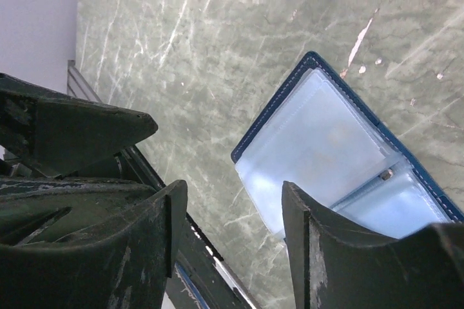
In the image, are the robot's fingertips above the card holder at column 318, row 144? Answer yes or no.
no
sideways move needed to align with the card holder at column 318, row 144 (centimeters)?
right 4.8 cm
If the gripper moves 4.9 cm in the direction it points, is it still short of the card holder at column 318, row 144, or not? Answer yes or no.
no
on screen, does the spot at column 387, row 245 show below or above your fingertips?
below
